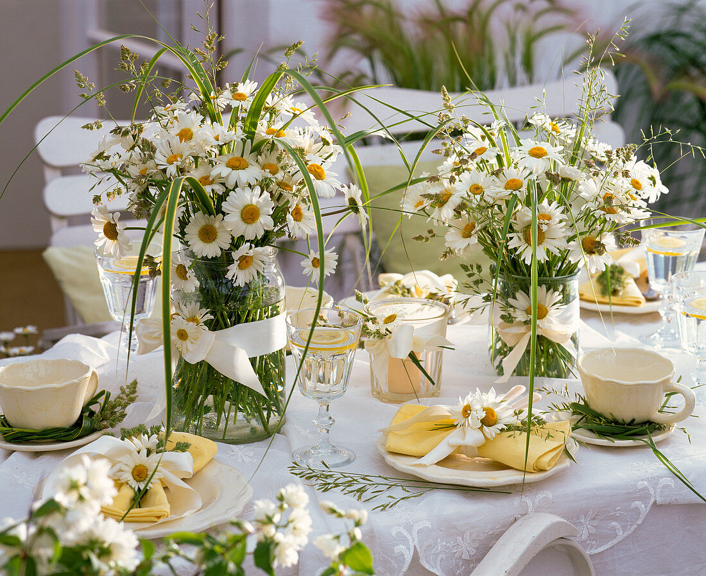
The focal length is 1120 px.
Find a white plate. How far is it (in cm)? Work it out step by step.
Pixel: (471, 469)
Endpoints: (385, 461), (565, 468)
Apparent size = √((565 − 385)² + (468 − 461)²) = 180 px
True size ≈ 17.5 cm
Depth = focal length × true size / apparent size = 1120 × 17.5 / 180 = 108.9 cm
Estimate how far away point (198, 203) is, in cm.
111.2
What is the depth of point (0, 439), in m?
1.148
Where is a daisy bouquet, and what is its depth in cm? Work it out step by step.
Pixel: (221, 228)
Endpoints: (210, 33), (226, 440)
Apparent size = √((226 − 210)² + (440 − 33)²) = 407 px
True size ≈ 40.9 cm
Depth = focal length × true size / apparent size = 1120 × 40.9 / 407 = 112.6 cm
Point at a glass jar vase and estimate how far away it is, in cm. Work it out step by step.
Pixel: (219, 390)
Endpoints: (226, 441), (269, 247)
Apparent size = √((269 − 226)² + (441 − 247)²) = 199 px
True size ≈ 20.5 cm
Depth = focal length × true size / apparent size = 1120 × 20.5 / 199 = 115.4 cm
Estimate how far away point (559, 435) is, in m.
1.111
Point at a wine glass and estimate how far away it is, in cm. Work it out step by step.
Pixel: (323, 372)
Endpoints: (323, 308), (323, 463)
Apparent size = 463 − 308 = 155 px
True size ≈ 15.6 cm
Depth = focal length × true size / apparent size = 1120 × 15.6 / 155 = 112.7 cm
